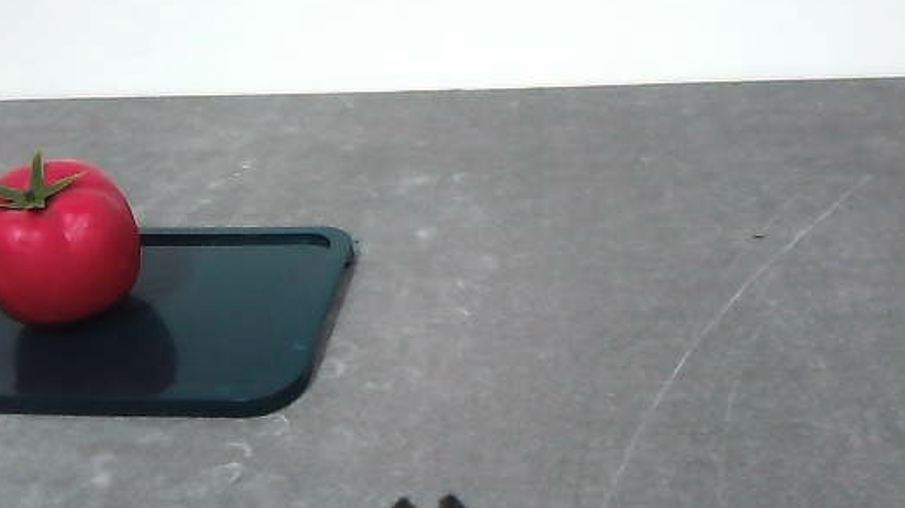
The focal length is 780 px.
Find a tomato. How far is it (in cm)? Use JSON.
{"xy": [49, 229], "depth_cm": 35.0}
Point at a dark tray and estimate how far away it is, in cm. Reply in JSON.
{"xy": [219, 330], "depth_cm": 37.7}
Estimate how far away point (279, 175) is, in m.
0.545
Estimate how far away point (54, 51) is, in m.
0.691
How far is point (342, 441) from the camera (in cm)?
31.3
